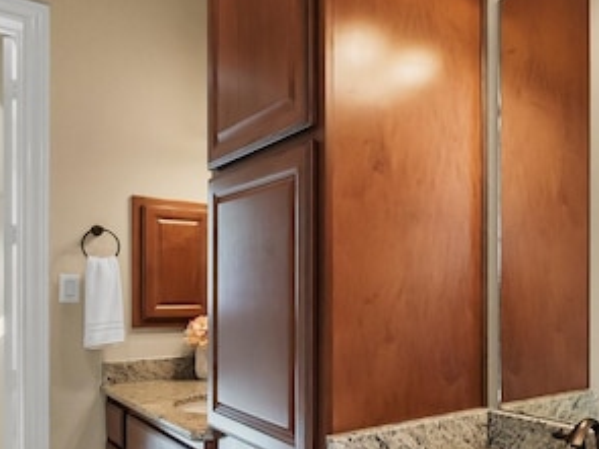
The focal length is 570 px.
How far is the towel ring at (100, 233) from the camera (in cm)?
238.3
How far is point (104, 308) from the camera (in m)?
2.311
